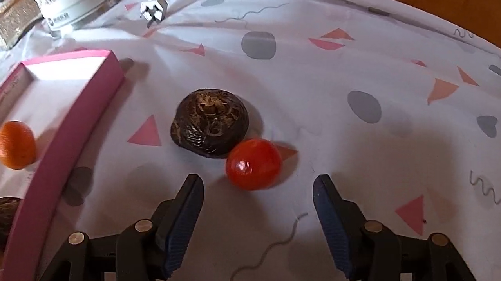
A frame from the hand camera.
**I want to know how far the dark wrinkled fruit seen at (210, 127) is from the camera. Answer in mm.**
135mm

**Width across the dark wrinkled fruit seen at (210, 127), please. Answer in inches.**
1.8in

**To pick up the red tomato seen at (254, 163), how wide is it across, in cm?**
3.0cm

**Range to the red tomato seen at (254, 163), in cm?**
12.1cm

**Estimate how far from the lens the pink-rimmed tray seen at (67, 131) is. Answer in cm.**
12.3cm

